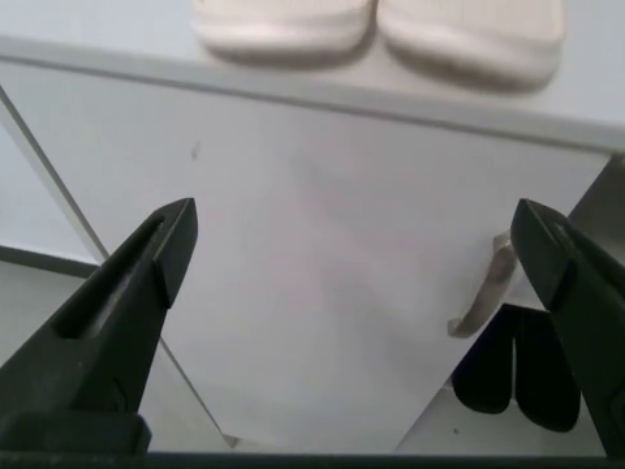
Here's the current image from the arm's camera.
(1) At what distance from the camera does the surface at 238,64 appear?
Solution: 6.8 inches
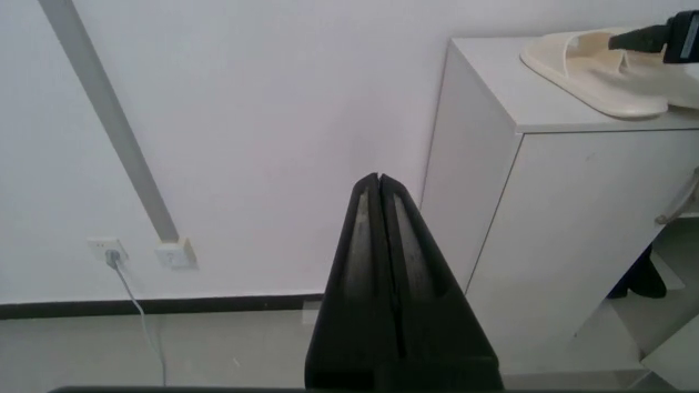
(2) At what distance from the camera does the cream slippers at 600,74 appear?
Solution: 15.2 inches
